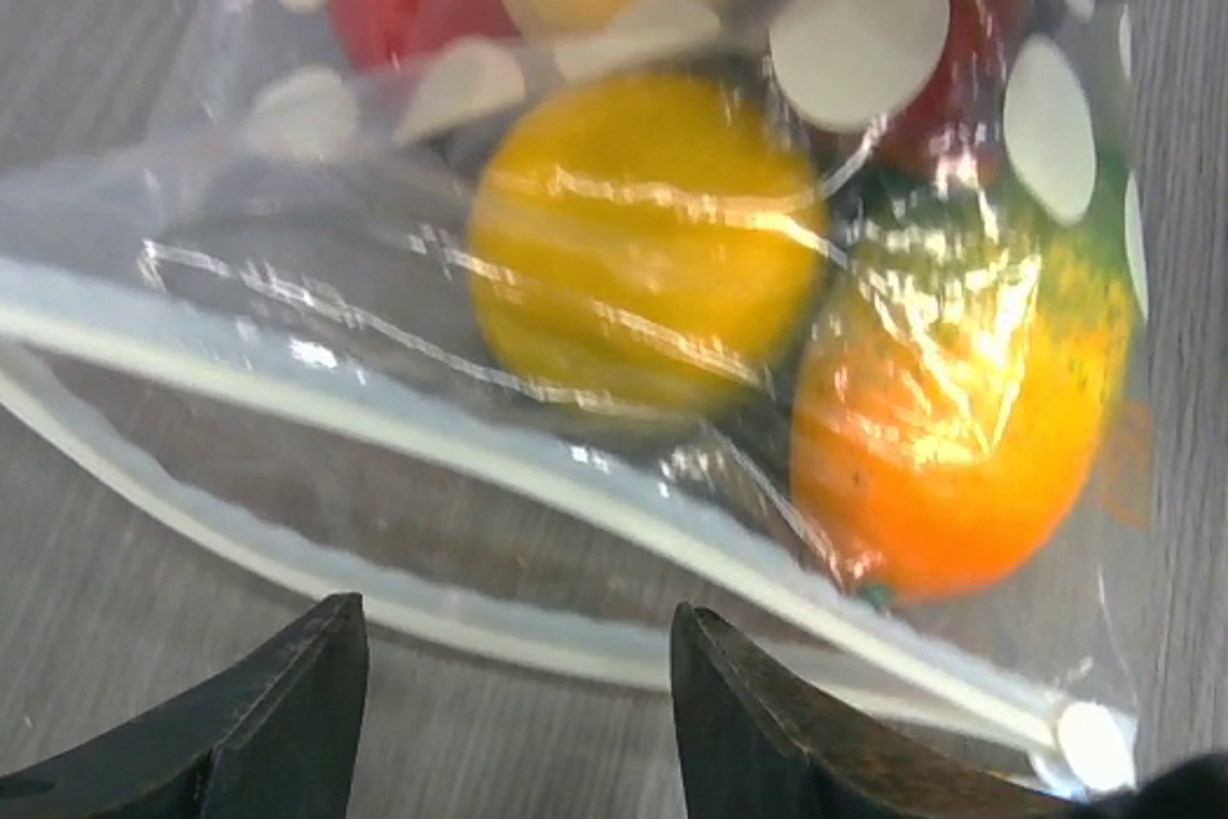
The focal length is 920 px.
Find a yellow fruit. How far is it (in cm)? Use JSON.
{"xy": [649, 232], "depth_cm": 16.4}
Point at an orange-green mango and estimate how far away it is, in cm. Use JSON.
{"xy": [955, 403], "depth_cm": 15.0}
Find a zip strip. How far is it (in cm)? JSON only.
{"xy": [366, 403], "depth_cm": 13.3}
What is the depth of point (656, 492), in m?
0.141
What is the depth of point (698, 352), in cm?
17.4
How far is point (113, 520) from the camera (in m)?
0.216
